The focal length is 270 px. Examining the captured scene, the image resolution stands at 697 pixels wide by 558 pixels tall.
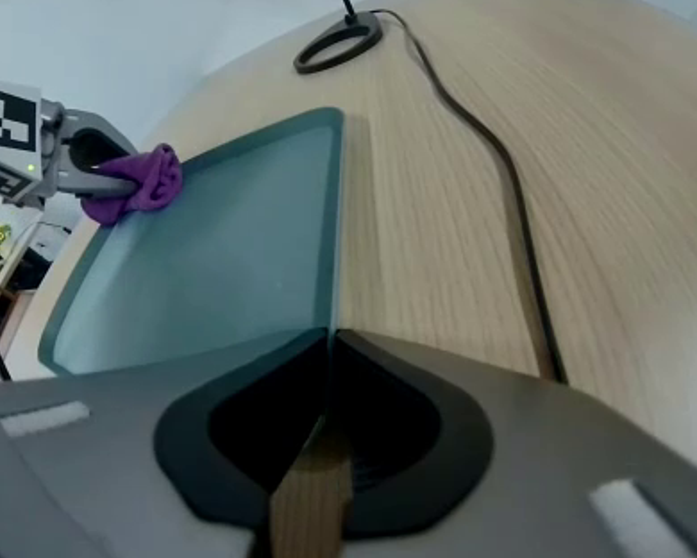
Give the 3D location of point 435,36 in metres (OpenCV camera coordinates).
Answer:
(0.110, -0.282, 0.230)

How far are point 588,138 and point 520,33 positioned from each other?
0.186 meters

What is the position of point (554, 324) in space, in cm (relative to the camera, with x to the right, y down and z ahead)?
(7.9, 2.2, 9.4)

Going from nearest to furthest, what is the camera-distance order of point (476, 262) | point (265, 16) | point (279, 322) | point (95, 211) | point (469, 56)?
point (476, 262) < point (279, 322) < point (469, 56) < point (95, 211) < point (265, 16)

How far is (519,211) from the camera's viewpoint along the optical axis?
11.8cm

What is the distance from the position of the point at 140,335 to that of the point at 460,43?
0.401 m

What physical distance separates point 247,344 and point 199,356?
3.6cm

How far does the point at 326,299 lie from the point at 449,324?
62 mm

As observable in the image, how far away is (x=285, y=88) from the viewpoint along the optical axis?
302 mm

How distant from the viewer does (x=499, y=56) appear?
0.568 ft

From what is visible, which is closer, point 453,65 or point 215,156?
point 453,65

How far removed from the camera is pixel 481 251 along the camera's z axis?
0.390ft

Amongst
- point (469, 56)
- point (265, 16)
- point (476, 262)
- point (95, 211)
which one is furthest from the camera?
point (265, 16)

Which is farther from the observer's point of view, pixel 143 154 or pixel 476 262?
pixel 143 154

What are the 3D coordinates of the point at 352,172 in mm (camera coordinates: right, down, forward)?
(3, -73, 176)

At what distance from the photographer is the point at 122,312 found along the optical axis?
189 mm

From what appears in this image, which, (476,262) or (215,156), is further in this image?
(215,156)

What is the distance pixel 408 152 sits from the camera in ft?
0.541

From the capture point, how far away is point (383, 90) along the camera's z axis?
21.2 centimetres

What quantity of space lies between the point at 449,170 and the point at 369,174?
5.3cm

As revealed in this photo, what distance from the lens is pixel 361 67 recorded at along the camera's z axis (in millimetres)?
254

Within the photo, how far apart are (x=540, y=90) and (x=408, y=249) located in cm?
16.1

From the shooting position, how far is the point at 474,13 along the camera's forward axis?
0.743ft
